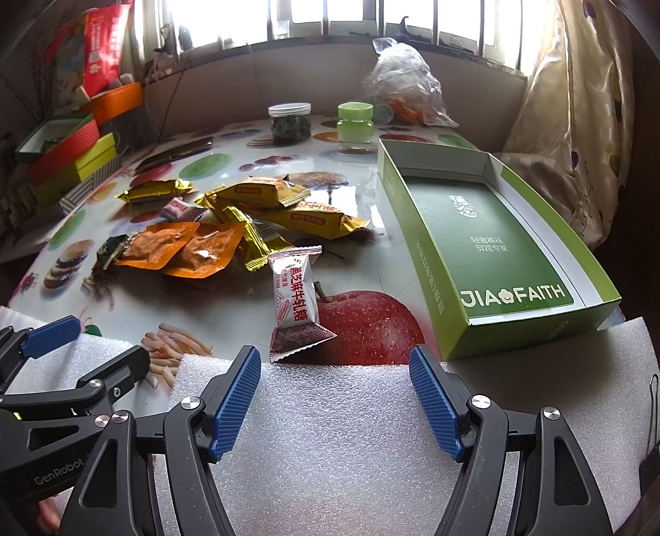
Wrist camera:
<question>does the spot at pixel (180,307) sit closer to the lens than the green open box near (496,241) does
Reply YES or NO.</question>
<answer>YES.</answer>
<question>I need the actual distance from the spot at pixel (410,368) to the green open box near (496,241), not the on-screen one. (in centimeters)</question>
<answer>Roughly 14.9 cm.</answer>
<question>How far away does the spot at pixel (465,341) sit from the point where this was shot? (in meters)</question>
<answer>Roughly 0.106 m.</answer>
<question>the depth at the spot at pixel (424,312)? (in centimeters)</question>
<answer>Roughly 14.7 cm.</answer>
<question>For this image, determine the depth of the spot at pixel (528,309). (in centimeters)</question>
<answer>Roughly 14.2 cm.</answer>
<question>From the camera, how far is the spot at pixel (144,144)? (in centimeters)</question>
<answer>Roughly 57.5 cm.</answer>
